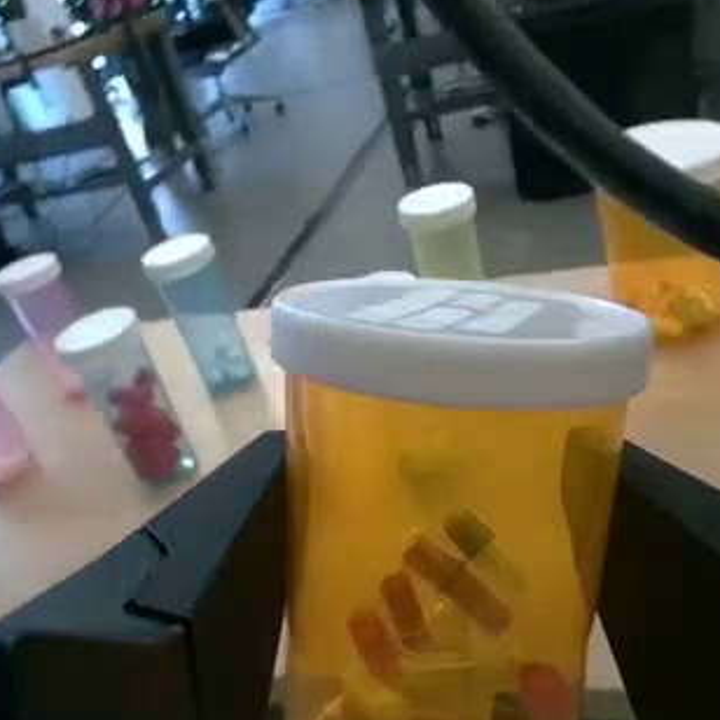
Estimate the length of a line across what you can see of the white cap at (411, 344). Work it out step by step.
True size: about 4.1 cm
Edge pixels: (272, 344), (651, 344)
Apparent size = 651 - 272 = 379 px
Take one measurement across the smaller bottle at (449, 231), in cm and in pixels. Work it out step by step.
True size: about 2.2 cm
Edge pixels: (410, 236), (475, 229)
Apparent size = sqrt((475 - 410)^2 + (236 - 229)^2) = 65 px
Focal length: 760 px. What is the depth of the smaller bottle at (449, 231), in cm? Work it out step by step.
Distance from the camera = focal length * true size / apparent size = 760 * 2.2 / 65 = 25.7 cm
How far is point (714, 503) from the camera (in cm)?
8.1
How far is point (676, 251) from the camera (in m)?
0.238
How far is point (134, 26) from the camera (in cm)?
326.3
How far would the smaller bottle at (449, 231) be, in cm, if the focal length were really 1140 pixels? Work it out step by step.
Distance from the camera = focal length * true size / apparent size = 1140 * 2.2 / 65 = 38.6 cm
